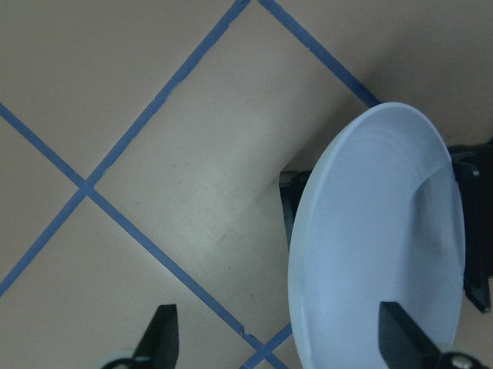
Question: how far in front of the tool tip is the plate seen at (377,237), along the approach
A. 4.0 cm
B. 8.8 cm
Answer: B. 8.8 cm

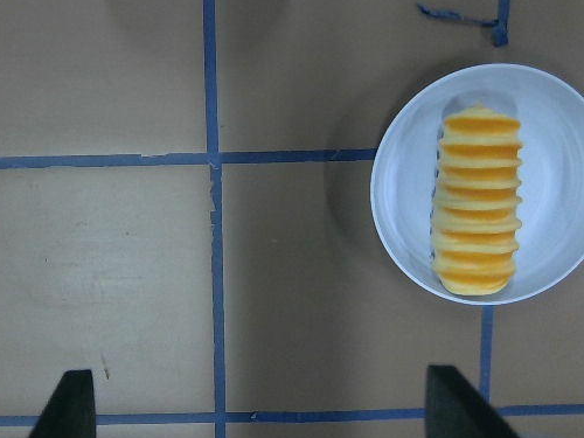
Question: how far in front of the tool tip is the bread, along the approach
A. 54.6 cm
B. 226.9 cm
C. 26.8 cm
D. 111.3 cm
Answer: C. 26.8 cm

